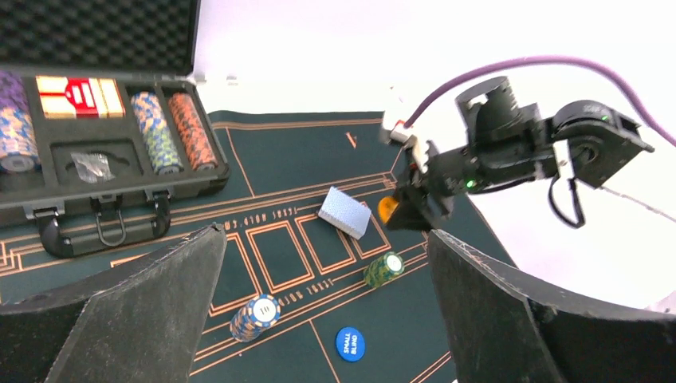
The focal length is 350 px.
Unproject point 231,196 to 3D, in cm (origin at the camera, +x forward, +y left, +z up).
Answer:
(56.3, 17.0, -0.1)

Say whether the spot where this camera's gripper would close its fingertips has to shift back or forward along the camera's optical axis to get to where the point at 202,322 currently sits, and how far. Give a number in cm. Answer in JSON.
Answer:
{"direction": "back", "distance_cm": 1.9}

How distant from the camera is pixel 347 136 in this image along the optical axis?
2.613ft

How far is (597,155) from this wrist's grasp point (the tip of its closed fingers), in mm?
306

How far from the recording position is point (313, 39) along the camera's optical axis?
0.754m

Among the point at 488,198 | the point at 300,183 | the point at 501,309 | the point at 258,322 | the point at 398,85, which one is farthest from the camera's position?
the point at 398,85

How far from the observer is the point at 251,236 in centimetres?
54.1

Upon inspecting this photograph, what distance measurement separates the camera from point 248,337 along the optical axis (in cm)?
43.8

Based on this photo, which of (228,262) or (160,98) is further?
(160,98)

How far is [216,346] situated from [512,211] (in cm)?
73.9

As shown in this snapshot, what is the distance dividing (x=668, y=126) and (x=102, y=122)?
36.74 inches

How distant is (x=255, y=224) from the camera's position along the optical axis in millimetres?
556

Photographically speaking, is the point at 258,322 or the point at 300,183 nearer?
the point at 258,322

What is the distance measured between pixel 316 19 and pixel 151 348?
2.421 feet

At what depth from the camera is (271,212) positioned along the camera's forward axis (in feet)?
1.914

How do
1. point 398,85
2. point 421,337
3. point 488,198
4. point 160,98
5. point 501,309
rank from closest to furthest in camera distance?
1. point 501,309
2. point 160,98
3. point 421,337
4. point 488,198
5. point 398,85

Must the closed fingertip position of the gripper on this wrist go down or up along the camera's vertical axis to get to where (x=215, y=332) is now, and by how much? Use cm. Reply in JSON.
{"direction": "down", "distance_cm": 15.8}

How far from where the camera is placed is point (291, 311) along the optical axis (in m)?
0.503

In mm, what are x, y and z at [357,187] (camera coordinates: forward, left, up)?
(717, -45, 17)

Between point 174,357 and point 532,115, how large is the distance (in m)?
0.370

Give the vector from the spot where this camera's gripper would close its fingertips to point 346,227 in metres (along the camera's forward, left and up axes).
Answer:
(0.466, -0.024, -0.038)

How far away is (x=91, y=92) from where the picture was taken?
0.479 meters

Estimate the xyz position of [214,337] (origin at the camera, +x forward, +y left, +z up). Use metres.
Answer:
(0.437, 0.155, -0.180)

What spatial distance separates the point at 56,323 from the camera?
62 millimetres

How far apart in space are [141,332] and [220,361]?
38.7 cm

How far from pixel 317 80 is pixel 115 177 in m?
0.555
